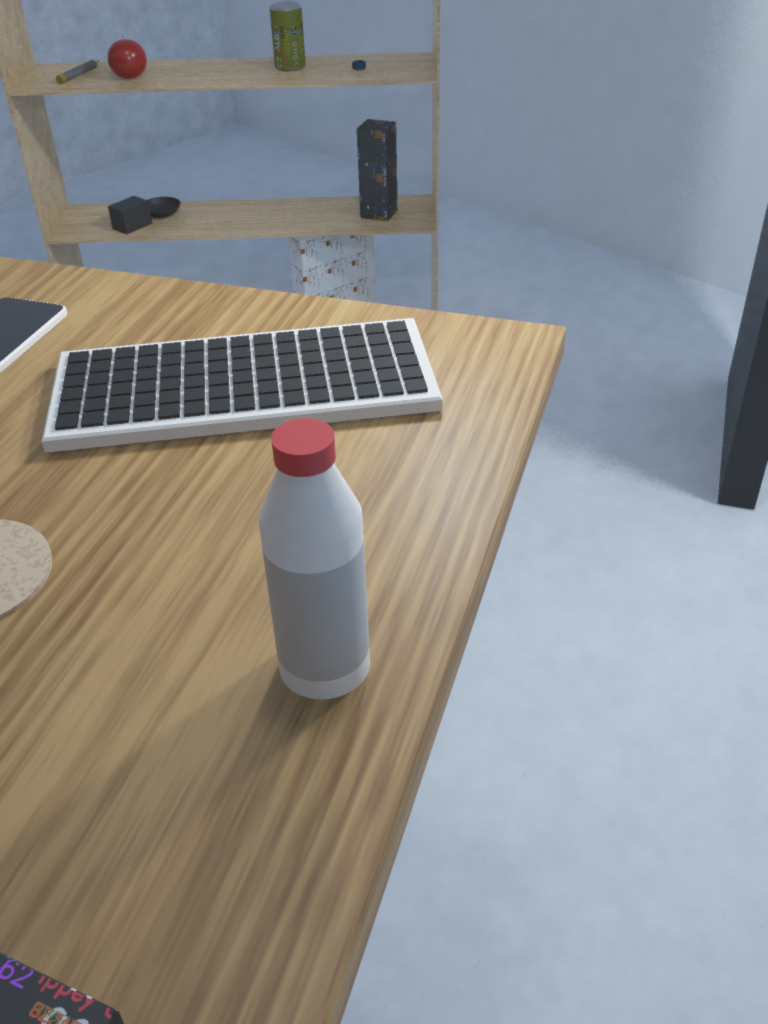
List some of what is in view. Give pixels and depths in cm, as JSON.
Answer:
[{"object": "keyboard", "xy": [238, 384], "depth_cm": 77.4}]

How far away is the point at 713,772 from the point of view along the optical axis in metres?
1.472

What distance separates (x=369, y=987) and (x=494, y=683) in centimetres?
52.9

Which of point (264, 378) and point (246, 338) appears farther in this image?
point (246, 338)

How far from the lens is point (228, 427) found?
2.447ft

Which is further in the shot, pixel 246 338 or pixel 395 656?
pixel 246 338

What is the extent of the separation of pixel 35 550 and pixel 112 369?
210 millimetres

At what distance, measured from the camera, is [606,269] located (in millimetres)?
2758

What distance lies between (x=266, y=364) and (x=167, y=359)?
83 mm

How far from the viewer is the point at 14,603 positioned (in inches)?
23.99

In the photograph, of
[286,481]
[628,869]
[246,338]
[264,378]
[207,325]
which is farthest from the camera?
[628,869]

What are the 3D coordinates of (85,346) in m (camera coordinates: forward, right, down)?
(0.860, -0.260, -0.144)

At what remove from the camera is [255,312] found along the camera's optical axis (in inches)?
35.44

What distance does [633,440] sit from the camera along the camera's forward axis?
2127 mm

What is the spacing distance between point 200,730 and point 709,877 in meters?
1.042

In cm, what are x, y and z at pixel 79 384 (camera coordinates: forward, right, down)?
(78.0, -24.0, -10.1)

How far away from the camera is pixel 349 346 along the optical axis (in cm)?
81.5

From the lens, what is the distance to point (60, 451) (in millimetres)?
739
